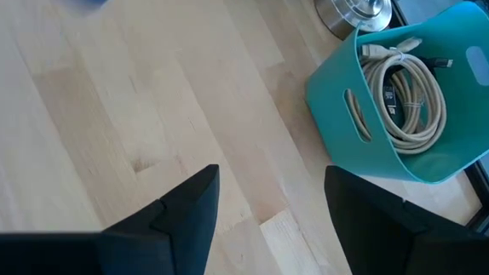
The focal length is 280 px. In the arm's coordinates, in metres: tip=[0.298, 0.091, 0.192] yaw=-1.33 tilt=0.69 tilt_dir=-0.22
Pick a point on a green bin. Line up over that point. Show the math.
Green bin: at (421, 113)
Going straight down, the gripper lands at: (192, 191)
Error right in the picture ≈ 0.329 m
Error up in the picture ≈ 0.118 m
Picture right, in the arm's axes = (cos(yaw), sin(yaw)) = (cos(-1.33), sin(-1.33)) = (0.238, -0.971)
Picture up, in the arm's axes = (-sin(yaw), cos(yaw)) = (0.971, 0.238)
Move = error right * picture right + error up * picture up = 0.329 * (0.238, -0.971) + 0.118 * (0.971, 0.238) = (0.193, -0.291) m
Target = tip + move = (0.298, 0.091) + (0.193, -0.291) = (0.491, -0.200) m
Length of the move = sqrt(0.193^2 + (-0.291)^2) = 0.349 m
Lined up already (within 0.02 m)? 0.349 >= 0.02, so no
